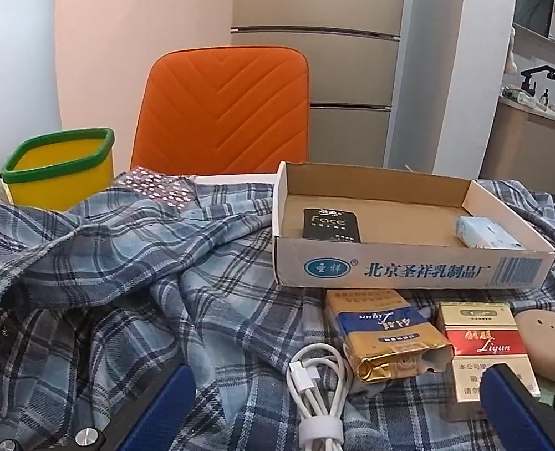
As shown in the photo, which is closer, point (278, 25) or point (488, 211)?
point (488, 211)

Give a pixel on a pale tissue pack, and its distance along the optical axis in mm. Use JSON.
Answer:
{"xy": [487, 233], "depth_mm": 278}

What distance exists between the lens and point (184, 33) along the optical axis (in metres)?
1.31

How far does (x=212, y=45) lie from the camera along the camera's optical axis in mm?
1348

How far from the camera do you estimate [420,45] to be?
1.26 metres

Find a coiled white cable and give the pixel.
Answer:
(323, 429)

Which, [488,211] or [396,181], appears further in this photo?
[396,181]

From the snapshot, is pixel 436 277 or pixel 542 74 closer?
pixel 436 277

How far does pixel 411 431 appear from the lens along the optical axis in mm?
157

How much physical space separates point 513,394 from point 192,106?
0.69m

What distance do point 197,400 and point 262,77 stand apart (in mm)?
578

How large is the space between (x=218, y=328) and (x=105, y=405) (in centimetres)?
8.9

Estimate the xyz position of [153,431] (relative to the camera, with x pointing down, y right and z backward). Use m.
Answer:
(0.054, -0.036, -0.076)

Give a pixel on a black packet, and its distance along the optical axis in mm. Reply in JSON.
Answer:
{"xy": [331, 224], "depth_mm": 282}

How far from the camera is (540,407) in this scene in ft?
0.20

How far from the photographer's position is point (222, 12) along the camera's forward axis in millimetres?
1272

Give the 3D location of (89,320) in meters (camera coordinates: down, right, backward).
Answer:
(0.060, -0.133, -0.205)

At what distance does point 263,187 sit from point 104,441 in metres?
0.37

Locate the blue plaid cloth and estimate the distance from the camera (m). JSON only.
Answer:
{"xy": [60, 284], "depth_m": 0.170}

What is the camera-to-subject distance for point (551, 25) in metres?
1.20

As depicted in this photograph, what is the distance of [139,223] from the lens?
11.39 inches
